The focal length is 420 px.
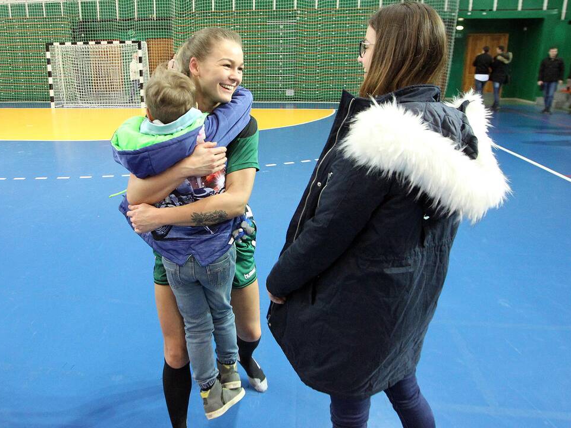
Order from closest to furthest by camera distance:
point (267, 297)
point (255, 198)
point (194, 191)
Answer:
point (194, 191) < point (267, 297) < point (255, 198)

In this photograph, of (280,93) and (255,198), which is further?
(280,93)

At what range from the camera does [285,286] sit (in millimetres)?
1228

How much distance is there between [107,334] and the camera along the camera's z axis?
2.37 meters

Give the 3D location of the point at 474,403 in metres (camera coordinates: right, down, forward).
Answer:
(0.85, 0.85, 1.93)

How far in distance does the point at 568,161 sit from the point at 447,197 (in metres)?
6.57

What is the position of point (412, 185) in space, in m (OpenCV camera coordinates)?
(0.29, -0.07, 0.99)

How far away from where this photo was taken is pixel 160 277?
1567 mm

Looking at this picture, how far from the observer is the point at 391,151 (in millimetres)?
968

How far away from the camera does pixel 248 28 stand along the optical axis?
1414 cm

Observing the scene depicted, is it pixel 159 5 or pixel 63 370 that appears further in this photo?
pixel 159 5

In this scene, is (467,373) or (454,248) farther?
(454,248)

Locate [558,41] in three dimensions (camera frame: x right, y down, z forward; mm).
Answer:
(8566, -5411, 13504)

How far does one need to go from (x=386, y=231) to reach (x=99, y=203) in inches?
158

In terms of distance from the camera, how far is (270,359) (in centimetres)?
223

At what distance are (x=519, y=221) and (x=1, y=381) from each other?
4167 mm

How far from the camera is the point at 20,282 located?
289 centimetres

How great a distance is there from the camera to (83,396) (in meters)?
1.94

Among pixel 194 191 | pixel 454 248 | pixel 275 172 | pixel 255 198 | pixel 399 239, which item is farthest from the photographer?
pixel 275 172

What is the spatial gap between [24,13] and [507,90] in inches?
694

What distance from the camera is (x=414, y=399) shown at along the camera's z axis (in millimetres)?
1426

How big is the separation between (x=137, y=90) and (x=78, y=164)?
8.18 metres

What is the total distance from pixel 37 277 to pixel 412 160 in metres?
2.91
